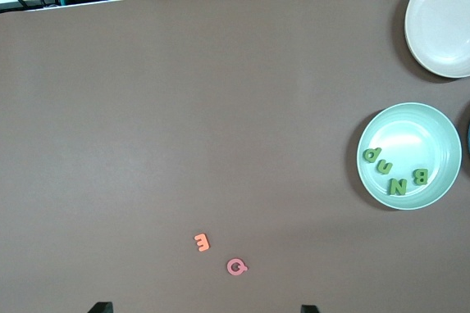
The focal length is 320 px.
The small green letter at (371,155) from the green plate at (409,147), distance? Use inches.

Around 3 in.

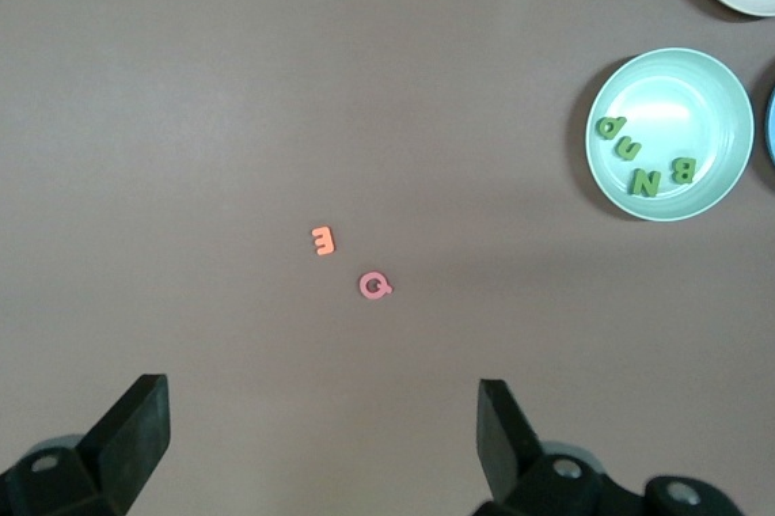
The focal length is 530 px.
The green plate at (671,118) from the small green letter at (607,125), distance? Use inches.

Around 3 in.

